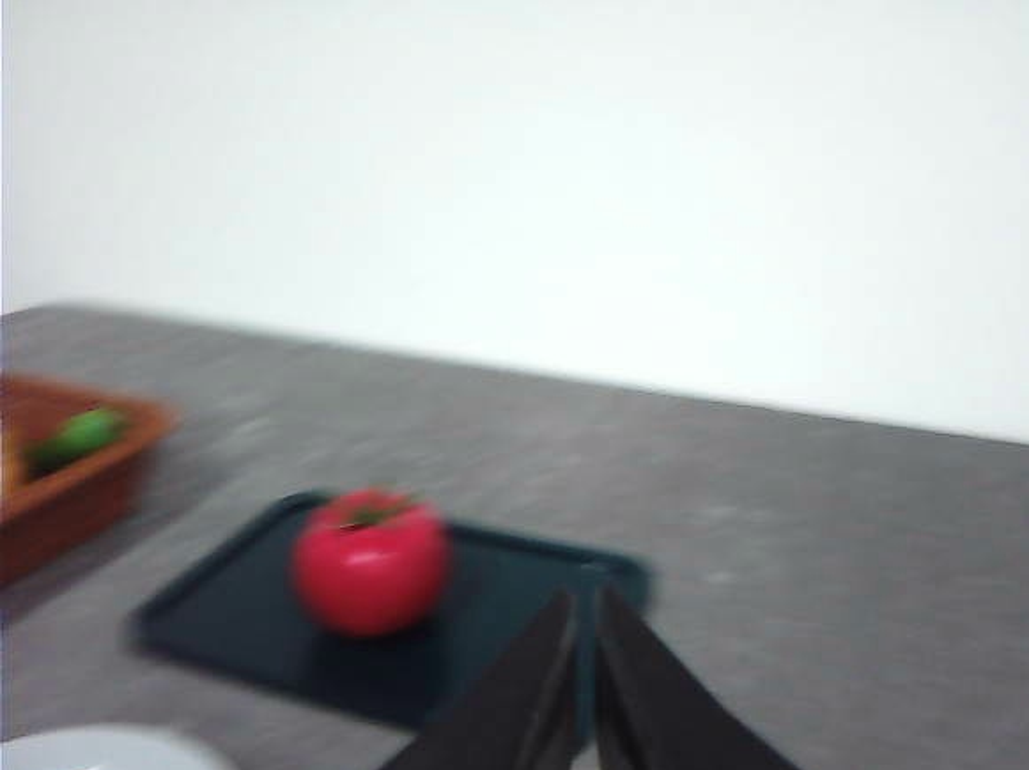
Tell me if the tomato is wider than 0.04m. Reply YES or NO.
YES
